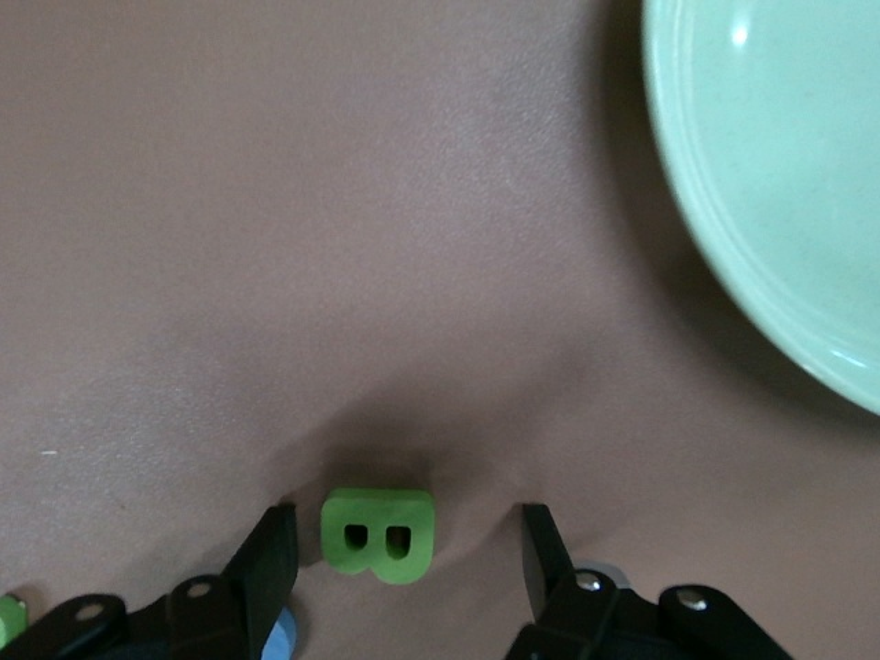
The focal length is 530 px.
Input: Is the gripper more to the left than the mint green plate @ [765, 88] is? Reply YES or NO.
Output: YES.
Input: Find the gripper-frame vertical offset from the pointing axis to the mint green plate. Report lengths in inches. Positive means down.
Output: -5.0
Input: What depth does the camera see the mint green plate at in inches?
Output: 5.5
